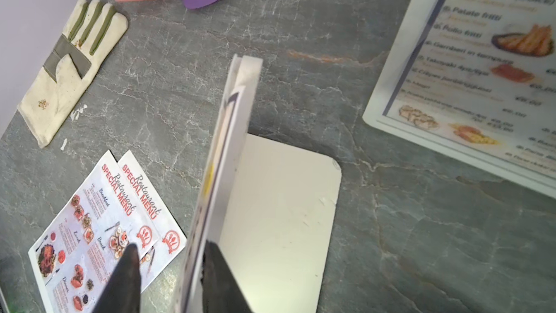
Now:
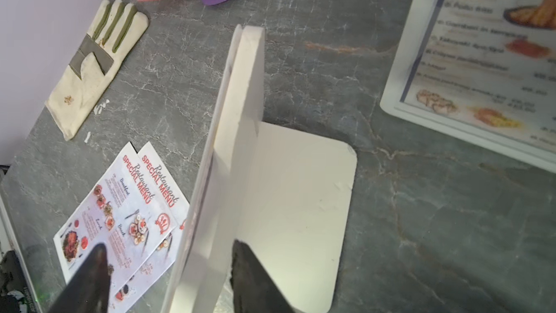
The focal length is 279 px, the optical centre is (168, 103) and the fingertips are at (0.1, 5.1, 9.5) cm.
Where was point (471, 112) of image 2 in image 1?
[451, 129]
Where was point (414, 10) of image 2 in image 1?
[403, 30]
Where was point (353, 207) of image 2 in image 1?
[337, 220]
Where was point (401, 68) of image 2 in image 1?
[386, 84]
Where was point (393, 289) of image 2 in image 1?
[375, 301]
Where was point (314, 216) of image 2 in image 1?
[298, 230]
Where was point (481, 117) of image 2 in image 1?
[460, 134]
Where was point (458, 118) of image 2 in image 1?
[438, 134]
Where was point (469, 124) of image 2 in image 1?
[449, 139]
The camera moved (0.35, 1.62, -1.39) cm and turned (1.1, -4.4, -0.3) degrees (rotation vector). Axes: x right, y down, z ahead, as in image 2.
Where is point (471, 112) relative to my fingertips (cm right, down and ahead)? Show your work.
In image 1: (451, 129)
Lens distortion: small
With the camera's turn undone = (451, 129) rotated by (-1.1, 4.4, 0.3) degrees = (499, 139)
Shift in x = 499 - 471 = 28 px
Pixels from centre = 499 - 168 = 331 px
Depth = (focal length · move right - pixels from centre · move ahead) / shift = (279 · 0.35 - 331 · (-1.39)) / 28 = (97.65 - (-460.09)) / 28 = 557.74 / 28 = 19.9 cm
Right of the camera = (x - centre x) · depth / focal length = (471 - 168) · 19.9 / 279 = 21.6 cm
Down from the camera = (y - centre y) · depth / focal length = (112 - 103) · 19.9 / 279 = 0.6 cm
Offset = (right, down, depth) - fingertips = (21.6, 0.6, 19.9) - (0.1, 5.1, 9.5) = (21.5, -4.5, 10.4) cm
Between the fingers? no
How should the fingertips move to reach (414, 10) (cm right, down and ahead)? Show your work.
In image 1: (403, 30)
Lens distortion: small
With the camera's turn undone = (403, 30) rotated by (-1.1, 4.4, 0.3) degrees = (441, 32)
Shift in x = 441 - 414 = 27 px
Pixels from centre = 441 - 168 = 273 px
Depth = (focal length · move right - pixels from centre · move ahead) / shift = (279 · 0.35 - 273 · (-1.39)) / 27 = (97.65 - (-379.47)) / 27 = 477.12 / 27 = 17.7 cm
Right of the camera ≈ 15.6 cm
Down from the camera ≈ -5.4 cm
Offset = (right, down, depth) - fingertips = (15.6, -5.4, 17.7) - (0.1, 5.1, 9.5) = (15.5, -10.5, 8.2) cm
Between the fingers? no
